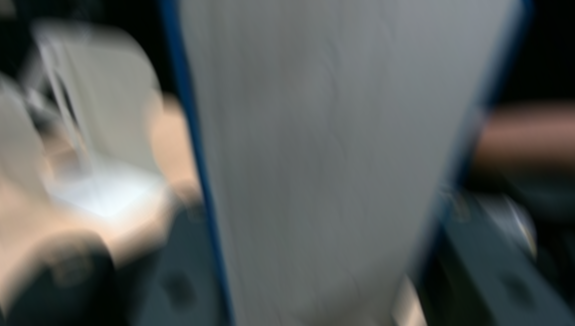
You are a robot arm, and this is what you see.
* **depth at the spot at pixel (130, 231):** 11.9 in.
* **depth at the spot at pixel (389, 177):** 2.1 in.
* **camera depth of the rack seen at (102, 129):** 14.4 in.
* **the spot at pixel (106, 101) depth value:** 13.2 in.
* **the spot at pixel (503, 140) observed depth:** 15.3 in.
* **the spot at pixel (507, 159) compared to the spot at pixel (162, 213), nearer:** The spot at pixel (162, 213).
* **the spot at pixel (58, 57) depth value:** 12.6 in.
